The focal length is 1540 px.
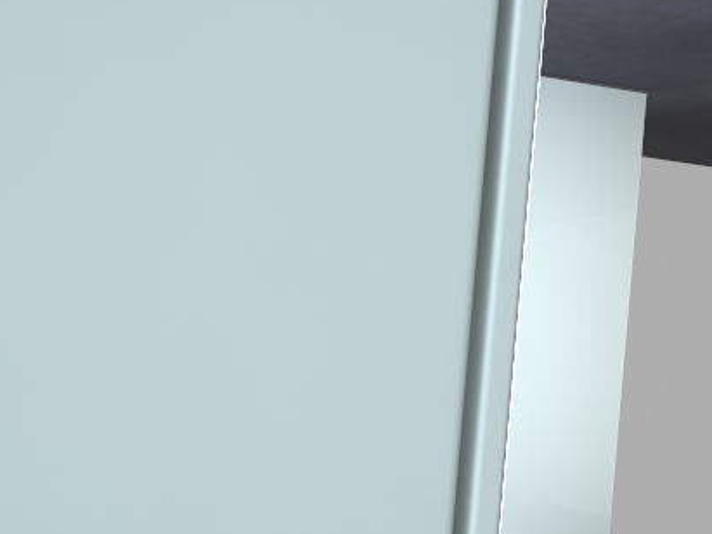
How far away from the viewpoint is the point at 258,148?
0.70m

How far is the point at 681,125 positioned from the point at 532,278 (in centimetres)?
251

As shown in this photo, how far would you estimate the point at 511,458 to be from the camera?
11629 mm

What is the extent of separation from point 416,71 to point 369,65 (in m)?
0.02

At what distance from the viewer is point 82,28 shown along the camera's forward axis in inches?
26.9

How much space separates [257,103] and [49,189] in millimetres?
100

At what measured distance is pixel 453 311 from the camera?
2.36 feet

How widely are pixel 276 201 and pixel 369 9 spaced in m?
0.10

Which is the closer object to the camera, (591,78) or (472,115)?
(472,115)

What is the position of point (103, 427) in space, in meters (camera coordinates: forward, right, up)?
(0.68, -0.11, -0.07)

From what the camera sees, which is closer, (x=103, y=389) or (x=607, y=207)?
(x=103, y=389)

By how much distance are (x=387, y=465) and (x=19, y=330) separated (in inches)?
6.9

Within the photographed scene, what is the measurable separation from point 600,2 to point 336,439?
9.26m

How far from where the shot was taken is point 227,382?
69 centimetres

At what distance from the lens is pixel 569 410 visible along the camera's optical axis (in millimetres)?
11772

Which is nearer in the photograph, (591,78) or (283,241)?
(283,241)

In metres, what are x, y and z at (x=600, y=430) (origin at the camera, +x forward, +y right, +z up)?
(11.83, 1.90, -1.27)

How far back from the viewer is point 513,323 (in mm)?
728

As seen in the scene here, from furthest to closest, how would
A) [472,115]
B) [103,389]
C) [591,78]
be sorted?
[591,78]
[472,115]
[103,389]

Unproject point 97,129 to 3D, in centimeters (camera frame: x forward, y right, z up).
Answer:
(68, -11, 6)

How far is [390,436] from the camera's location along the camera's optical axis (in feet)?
2.32

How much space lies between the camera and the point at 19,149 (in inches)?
26.5

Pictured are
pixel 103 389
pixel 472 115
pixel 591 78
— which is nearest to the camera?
pixel 103 389
